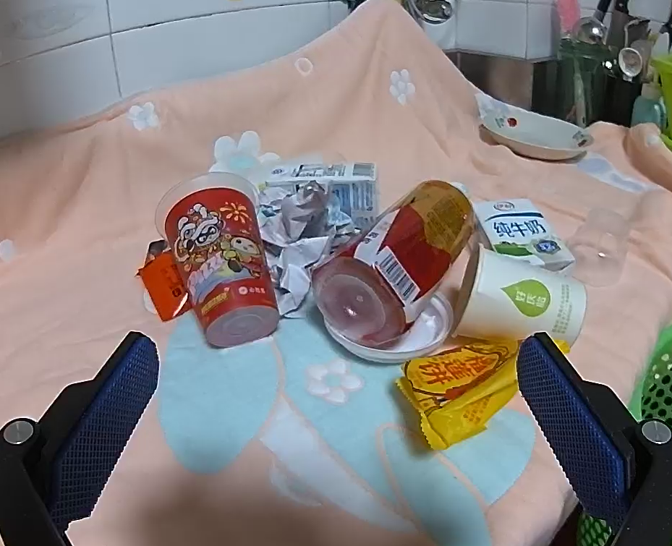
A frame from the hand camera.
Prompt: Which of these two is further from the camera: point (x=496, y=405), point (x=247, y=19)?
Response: Point (x=247, y=19)

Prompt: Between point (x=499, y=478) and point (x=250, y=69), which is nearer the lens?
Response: Point (x=499, y=478)

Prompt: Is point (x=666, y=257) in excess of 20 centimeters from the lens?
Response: Yes

